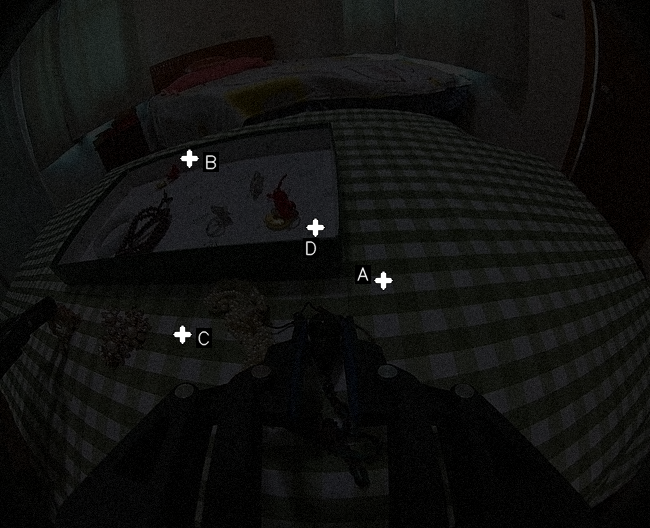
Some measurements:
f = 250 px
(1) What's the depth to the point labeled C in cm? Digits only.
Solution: 13.9
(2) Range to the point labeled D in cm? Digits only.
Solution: 19.5
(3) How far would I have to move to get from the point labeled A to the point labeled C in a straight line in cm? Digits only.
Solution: 13.7
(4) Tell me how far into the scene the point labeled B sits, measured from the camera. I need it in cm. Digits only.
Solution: 29.3
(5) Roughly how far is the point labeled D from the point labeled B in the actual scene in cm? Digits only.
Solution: 23.9
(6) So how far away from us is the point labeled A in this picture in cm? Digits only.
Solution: 15.8
